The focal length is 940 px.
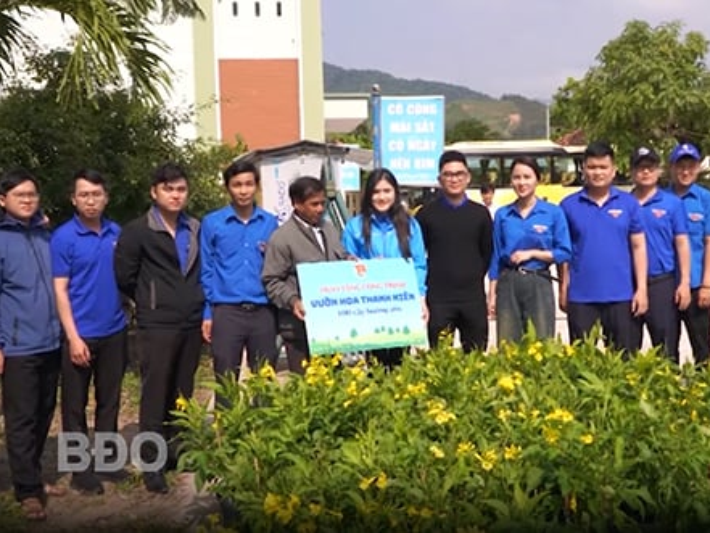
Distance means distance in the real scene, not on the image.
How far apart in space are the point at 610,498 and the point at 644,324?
122 inches

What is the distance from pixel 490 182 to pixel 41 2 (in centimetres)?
2122

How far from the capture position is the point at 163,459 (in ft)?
16.9

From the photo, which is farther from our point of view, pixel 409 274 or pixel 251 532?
pixel 409 274

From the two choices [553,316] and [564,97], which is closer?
[553,316]

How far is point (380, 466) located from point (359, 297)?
1.76 m

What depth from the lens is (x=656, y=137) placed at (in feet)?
90.1

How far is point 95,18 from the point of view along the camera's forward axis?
723 centimetres

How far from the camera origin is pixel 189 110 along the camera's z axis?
10189 mm

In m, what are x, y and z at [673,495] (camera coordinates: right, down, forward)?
(1.05, 0.75, 3.10)

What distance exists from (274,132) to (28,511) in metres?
25.7

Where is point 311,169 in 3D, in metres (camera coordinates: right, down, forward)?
(-0.45, -0.99, 9.73)

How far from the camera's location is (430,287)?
5.55 meters

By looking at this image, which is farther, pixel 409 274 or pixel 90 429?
pixel 90 429

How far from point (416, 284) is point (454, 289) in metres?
0.58

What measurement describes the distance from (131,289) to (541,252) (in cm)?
236

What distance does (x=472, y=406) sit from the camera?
362cm

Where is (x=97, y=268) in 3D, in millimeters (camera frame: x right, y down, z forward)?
(-1356, 8, 4986)

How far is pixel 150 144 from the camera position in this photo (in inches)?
351

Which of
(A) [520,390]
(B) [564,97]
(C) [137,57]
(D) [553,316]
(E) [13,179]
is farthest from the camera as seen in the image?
(B) [564,97]

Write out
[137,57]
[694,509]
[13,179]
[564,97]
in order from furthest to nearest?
[564,97] → [137,57] → [13,179] → [694,509]

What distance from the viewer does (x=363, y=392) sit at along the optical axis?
3.65 meters

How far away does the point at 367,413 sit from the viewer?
3601 mm
